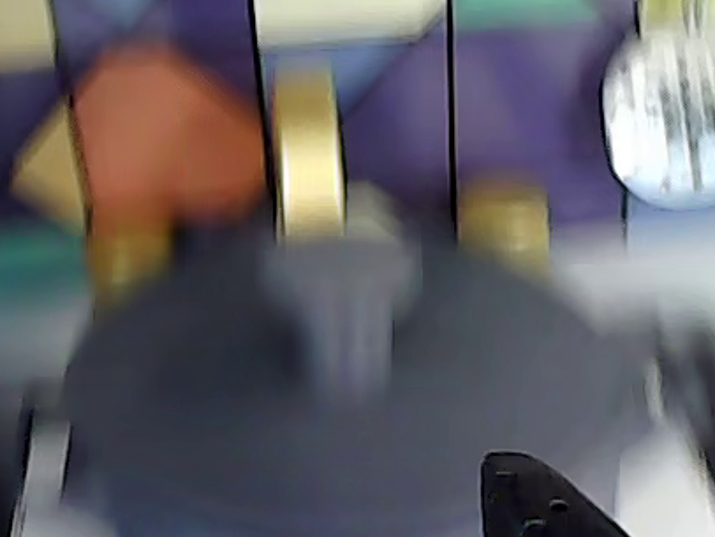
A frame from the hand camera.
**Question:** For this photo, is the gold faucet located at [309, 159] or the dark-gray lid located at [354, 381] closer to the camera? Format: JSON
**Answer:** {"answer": "dark-gray lid"}

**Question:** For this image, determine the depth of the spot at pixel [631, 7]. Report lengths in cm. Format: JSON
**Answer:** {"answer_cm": 33.6}

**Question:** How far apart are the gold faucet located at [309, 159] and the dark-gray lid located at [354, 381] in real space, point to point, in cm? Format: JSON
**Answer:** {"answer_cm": 8.9}

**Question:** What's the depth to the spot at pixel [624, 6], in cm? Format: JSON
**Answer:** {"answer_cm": 33.5}

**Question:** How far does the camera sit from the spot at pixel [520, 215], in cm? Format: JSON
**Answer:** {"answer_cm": 34.5}

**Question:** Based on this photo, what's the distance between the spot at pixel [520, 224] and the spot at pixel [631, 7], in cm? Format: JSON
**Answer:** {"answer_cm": 7.2}

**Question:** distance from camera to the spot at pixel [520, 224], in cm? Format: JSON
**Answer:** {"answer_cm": 34.2}

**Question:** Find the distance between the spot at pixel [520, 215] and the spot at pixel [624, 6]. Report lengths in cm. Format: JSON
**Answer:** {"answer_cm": 6.9}

